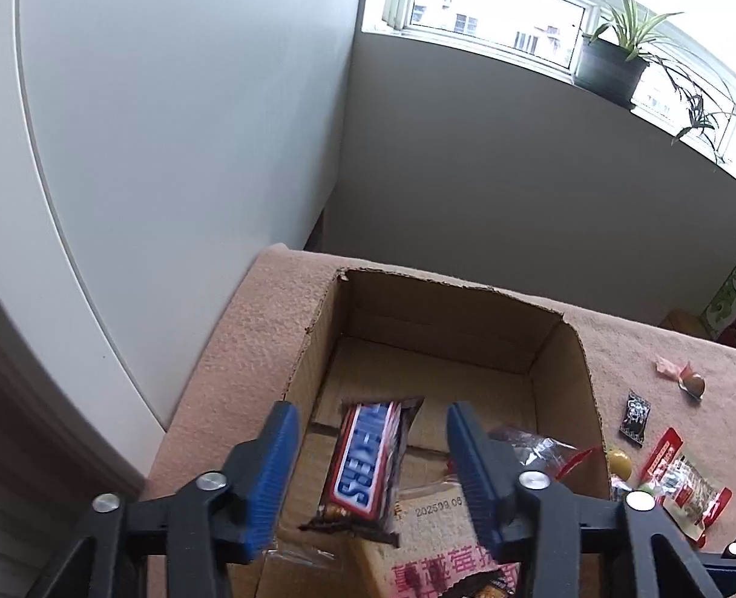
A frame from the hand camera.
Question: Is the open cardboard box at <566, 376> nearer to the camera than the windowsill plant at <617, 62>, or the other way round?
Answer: The nearer one is the open cardboard box.

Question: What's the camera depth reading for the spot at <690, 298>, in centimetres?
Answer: 75.4 centimeters or so.

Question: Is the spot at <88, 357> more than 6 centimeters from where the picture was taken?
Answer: yes

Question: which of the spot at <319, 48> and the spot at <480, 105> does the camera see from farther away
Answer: The spot at <480, 105> is farther.

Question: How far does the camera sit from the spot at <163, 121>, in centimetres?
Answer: Its depth is about 15.5 centimeters.

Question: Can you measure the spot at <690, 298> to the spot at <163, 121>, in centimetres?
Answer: ~117.8 centimeters

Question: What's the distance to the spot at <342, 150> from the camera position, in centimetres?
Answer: Around 68.3 centimeters.

